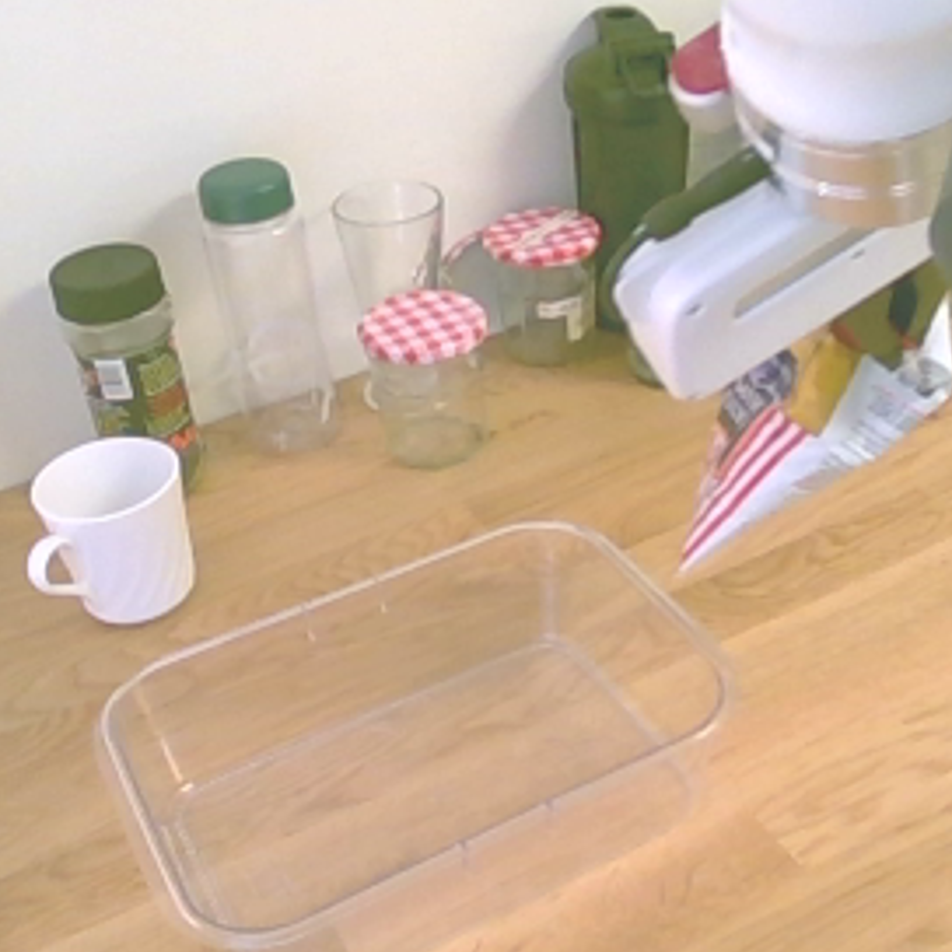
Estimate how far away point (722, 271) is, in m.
0.443
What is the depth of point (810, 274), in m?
0.471
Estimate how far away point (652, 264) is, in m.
0.445
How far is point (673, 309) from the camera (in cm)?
44.9
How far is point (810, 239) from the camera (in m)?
0.449
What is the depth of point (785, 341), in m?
0.498
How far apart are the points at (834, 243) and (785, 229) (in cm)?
3.0
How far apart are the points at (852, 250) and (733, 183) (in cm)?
6.1
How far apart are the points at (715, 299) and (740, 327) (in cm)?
2.7
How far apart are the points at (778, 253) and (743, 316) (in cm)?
3.1
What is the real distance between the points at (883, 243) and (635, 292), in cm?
9.2
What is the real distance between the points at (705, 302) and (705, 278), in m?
0.010
